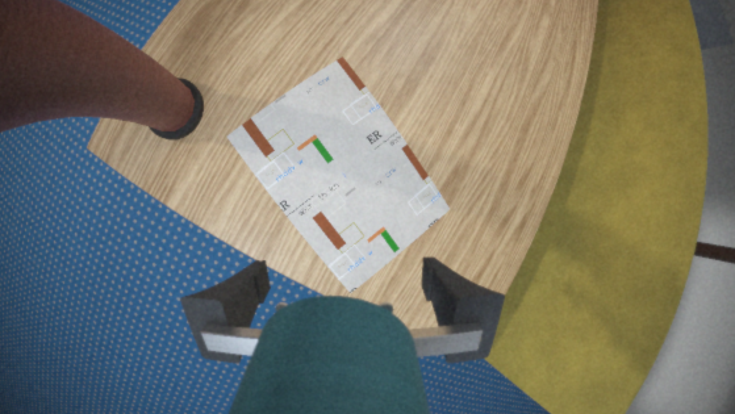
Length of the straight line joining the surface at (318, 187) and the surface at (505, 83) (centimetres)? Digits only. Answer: 40.1
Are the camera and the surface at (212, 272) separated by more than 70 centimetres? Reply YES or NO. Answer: YES
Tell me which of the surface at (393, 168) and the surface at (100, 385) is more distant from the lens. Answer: surface at (100, 385)
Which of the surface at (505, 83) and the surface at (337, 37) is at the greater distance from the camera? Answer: surface at (505, 83)
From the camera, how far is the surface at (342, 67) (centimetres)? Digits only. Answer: 41.6
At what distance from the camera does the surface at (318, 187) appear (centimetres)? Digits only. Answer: 42.2
